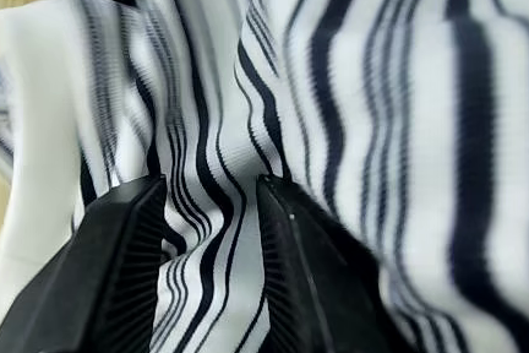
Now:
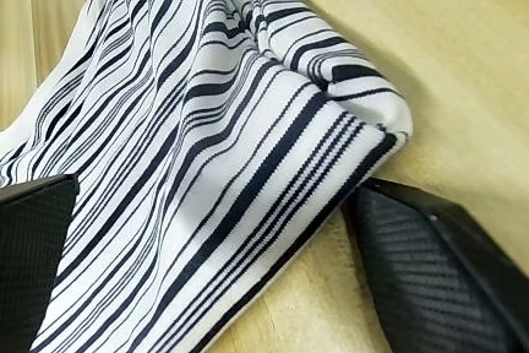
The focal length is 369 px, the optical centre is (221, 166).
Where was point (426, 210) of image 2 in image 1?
on the gripper
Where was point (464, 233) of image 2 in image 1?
on the gripper
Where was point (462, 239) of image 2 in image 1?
on the gripper
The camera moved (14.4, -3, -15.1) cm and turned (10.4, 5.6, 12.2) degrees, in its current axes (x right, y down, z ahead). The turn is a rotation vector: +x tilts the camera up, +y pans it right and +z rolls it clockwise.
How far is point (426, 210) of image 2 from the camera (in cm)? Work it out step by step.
In image 1: it moves with the camera, so can't triangulate
Estimated depth ≈ 6.6 cm
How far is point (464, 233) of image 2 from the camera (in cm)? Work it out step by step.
In image 1: it moves with the camera, so can't triangulate
Estimated depth ≈ 6.1 cm
